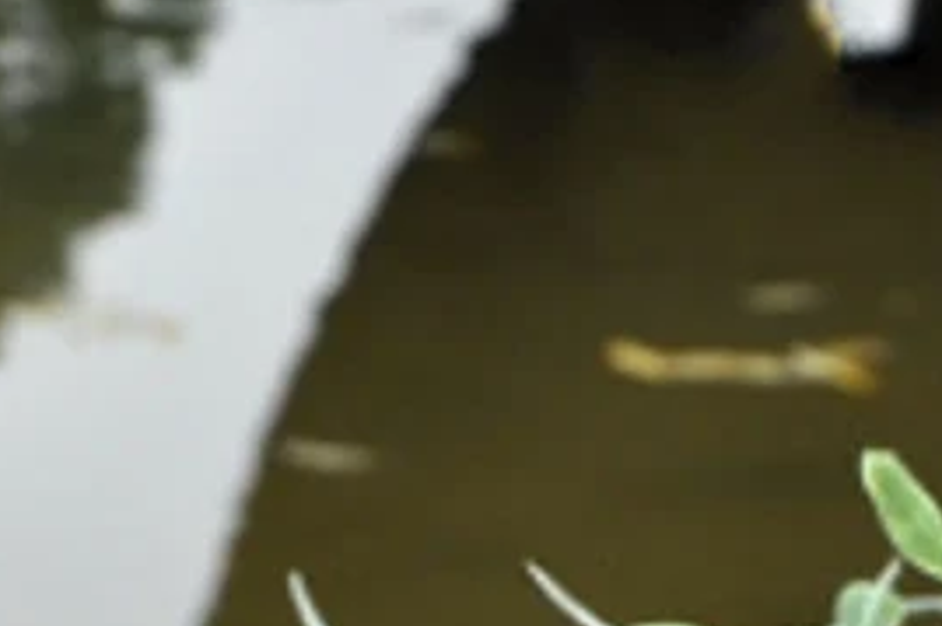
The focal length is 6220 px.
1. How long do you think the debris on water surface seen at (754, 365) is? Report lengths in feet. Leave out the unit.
0.4
